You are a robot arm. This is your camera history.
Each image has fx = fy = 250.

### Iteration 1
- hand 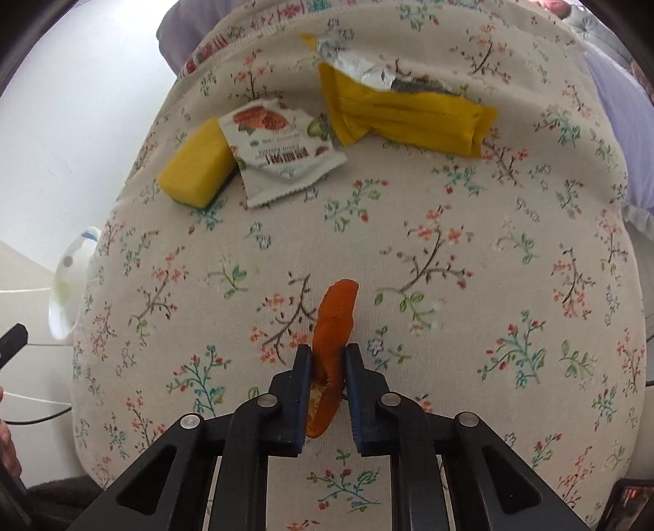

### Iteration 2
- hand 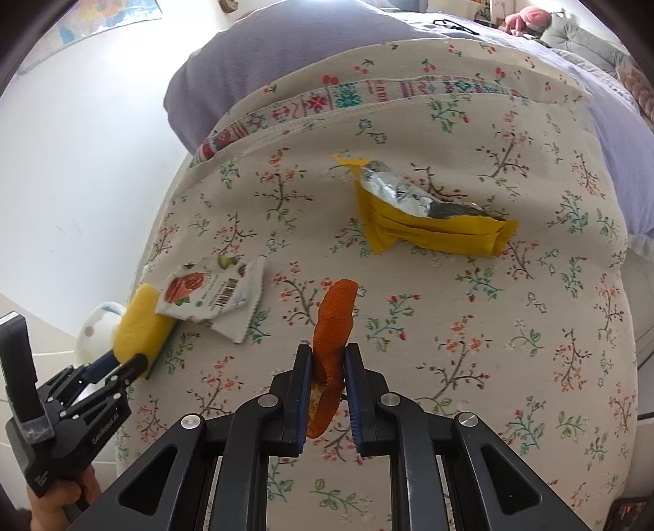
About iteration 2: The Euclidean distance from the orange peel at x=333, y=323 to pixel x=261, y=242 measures 167 millimetres.
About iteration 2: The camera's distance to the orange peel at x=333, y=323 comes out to 108 millimetres.
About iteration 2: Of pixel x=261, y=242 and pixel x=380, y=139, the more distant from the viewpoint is pixel x=261, y=242.
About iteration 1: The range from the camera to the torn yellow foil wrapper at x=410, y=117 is 148 millimetres.
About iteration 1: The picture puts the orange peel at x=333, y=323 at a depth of 113 millimetres.
